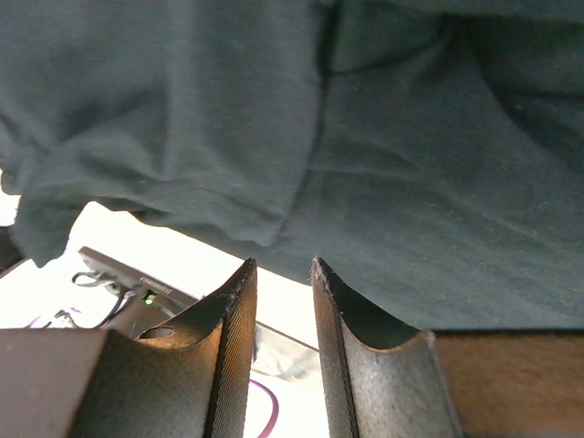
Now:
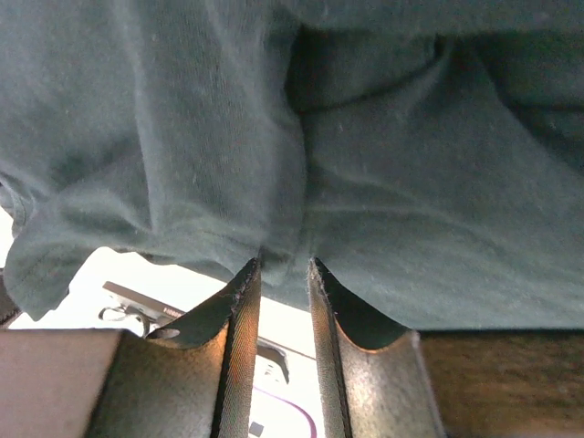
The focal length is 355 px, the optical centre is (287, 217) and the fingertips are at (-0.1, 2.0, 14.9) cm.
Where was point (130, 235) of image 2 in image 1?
[135, 185]
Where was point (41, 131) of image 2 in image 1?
[61, 76]
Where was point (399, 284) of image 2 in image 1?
[377, 251]
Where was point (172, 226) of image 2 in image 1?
[182, 175]
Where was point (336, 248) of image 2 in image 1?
[326, 213]
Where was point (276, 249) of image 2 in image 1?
[271, 209]
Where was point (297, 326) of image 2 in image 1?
[273, 298]
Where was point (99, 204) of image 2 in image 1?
[114, 148]
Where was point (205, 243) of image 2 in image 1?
[204, 201]
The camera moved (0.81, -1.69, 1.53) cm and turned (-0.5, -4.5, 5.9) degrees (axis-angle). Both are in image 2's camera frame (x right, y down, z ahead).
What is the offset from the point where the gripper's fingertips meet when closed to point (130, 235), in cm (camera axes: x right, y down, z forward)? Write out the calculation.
Match in image 1: (135, 185)
Lens distortion: small
With the camera's turn undone = (135, 185) rotated by (0.5, 4.5, -5.9) degrees = (164, 197)
Shift in y = 197 - 235 = -38 px
Pixels from centre = 197 - 217 = -20 px
Depth = (focal length × move down - pixels from centre × move ahead) / shift = (355 × (-1.69) - (-20) × 1.53) / (-38) = (-599.95 - (-30.6)) / (-38) = -569.35 / (-38) = 15.0 cm
Right of the camera = (x - centre x) × depth / focal length = (130 - 287) × 15.0 / 355 = -6.6 cm
Down from the camera = (y - centre y) × depth / focal length = (235 - 217) × 15.0 / 355 = 0.8 cm
Offset = (right, down, depth) - fingertips = (-6.6, 0.8, 15.0) - (-0.1, 2.0, 14.9) = (-6.5, -1.2, 0.1) cm
Would the fingertips close on that exact spot? no
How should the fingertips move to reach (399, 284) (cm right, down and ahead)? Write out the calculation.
Match in image 1: (377, 251)
Lens distortion: small
With the camera's turn undone = (377, 251) rotated by (0.5, 4.5, -5.9) degrees = (410, 238)
Shift in y = 238 - 284 = -46 px
Pixels from centre = 238 - 217 = 21 px
Depth = (focal length × move down - pixels from centre × move ahead) / shift = (355 × (-1.69) - 21 × 1.53) / (-46) = (-599.95 - 32.13) / (-46) = -632.08 / (-46) = 13.7 cm
Right of the camera = (x - centre x) × depth / focal length = (399 - 287) × 13.7 / 355 = 4.3 cm
Down from the camera = (y - centre y) × depth / focal length = (284 - 217) × 13.7 / 355 = 2.6 cm
Offset = (right, down, depth) - fingertips = (4.3, 2.6, 13.7) - (-0.1, 2.0, 14.9) = (4.4, 0.6, -1.2) cm
Would the fingertips close on that exact spot? maybe
